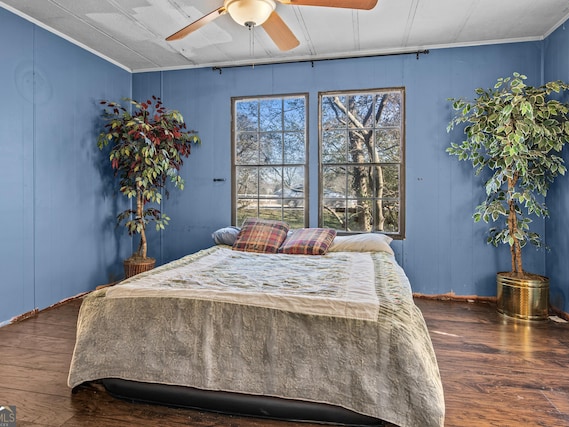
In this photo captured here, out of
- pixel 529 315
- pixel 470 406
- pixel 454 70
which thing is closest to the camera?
pixel 470 406

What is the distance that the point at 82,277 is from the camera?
396 cm

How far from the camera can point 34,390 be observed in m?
2.02

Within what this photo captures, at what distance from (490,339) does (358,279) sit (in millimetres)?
1355

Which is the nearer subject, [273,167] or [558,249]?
[558,249]

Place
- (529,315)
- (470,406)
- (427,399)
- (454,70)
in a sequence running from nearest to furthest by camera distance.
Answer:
(427,399) → (470,406) → (529,315) → (454,70)

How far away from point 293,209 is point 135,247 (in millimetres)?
2145

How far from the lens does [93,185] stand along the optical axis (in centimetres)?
407

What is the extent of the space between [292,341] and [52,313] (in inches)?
109

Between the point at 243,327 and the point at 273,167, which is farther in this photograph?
the point at 273,167

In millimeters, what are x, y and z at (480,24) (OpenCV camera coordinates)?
(1848, -1785, 3556)

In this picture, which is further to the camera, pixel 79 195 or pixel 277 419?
pixel 79 195

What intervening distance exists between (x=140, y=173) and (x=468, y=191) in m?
3.56

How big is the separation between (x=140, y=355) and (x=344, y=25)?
330 cm

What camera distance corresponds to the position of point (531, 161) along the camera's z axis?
3.58 metres

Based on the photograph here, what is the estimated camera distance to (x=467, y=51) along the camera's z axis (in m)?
4.00

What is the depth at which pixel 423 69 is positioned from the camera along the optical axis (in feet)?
13.4

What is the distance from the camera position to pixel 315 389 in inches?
68.1

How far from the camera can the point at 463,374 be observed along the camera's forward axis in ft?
7.61

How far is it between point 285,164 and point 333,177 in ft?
1.94

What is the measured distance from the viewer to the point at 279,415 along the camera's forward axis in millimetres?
1786

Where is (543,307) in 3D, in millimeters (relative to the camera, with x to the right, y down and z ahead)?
(2286, 831, 3346)

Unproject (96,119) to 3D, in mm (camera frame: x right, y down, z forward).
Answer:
(-2113, -1055, 4078)
